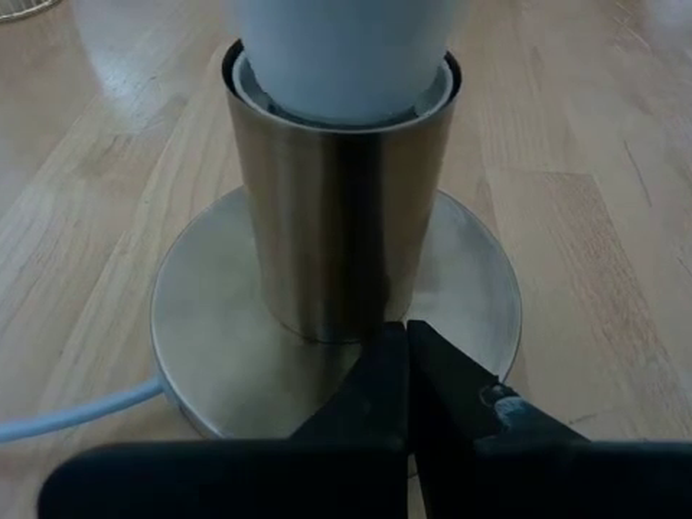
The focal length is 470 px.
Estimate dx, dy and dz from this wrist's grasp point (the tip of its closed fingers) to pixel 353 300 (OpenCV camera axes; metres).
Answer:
(-0.012, -0.010, 0.005)

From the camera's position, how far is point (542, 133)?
20.6cm

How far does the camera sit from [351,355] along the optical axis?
126 millimetres

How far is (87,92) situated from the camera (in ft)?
0.730

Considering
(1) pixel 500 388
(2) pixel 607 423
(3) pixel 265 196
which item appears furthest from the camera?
(2) pixel 607 423

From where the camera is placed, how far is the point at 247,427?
0.369 ft

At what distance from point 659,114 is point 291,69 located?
217 millimetres

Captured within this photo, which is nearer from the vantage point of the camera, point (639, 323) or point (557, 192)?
point (639, 323)

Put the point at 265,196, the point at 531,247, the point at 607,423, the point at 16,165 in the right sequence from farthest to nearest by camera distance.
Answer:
the point at 16,165, the point at 531,247, the point at 607,423, the point at 265,196

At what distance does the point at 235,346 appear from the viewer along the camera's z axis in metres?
0.126

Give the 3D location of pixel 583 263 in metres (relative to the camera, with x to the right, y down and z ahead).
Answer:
(0.082, 0.001, 0.157)

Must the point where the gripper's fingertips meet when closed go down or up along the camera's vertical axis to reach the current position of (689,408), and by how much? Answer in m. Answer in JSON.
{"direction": "down", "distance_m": 0.021}

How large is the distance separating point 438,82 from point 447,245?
0.239 feet

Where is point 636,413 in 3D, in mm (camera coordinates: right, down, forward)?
(79, 42, 122)

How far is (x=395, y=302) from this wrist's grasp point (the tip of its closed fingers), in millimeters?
16

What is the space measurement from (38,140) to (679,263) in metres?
0.254

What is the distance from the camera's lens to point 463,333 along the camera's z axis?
131 mm

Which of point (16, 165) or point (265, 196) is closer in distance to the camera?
point (265, 196)

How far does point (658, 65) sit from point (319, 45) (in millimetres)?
261

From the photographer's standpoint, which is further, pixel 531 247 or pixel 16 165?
pixel 16 165

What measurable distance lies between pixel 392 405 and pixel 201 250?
0.098 m

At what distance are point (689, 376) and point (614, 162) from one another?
100 mm

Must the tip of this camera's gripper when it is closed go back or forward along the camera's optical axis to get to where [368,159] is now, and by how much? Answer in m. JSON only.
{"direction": "back", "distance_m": 0.026}

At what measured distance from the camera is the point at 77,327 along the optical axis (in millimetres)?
142

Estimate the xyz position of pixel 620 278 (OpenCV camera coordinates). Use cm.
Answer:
(9.2, 0.7, 15.2)

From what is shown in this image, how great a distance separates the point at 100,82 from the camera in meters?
0.228

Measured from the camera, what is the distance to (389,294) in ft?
0.385
